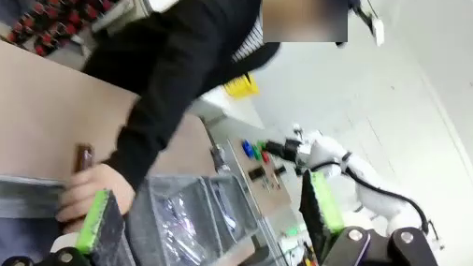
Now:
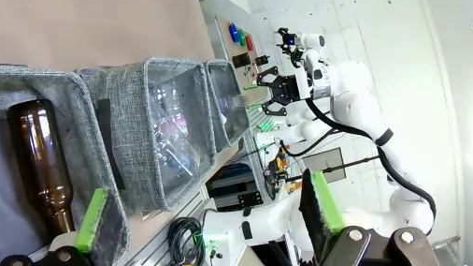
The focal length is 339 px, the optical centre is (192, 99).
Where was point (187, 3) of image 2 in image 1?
[194, 130]
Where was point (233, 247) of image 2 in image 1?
out of view
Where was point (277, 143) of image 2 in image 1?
[301, 245]
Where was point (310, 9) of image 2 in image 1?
[320, 113]
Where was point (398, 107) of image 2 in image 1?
[420, 184]
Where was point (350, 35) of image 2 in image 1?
[360, 129]
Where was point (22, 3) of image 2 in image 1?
[60, 142]
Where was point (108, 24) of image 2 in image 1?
hidden
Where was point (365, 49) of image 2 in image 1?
[378, 138]
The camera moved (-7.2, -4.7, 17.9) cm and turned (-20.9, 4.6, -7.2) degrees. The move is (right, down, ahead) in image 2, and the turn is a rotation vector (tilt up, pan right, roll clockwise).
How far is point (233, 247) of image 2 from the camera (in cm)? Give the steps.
Match in image 1: out of view, so can't triangulate
Depth by eye ≈ 98.4 cm
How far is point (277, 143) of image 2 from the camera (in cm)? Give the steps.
Match in image 1: (301, 245)
Lens distortion: too large to triangulate
Depth by eye ≈ 215.5 cm
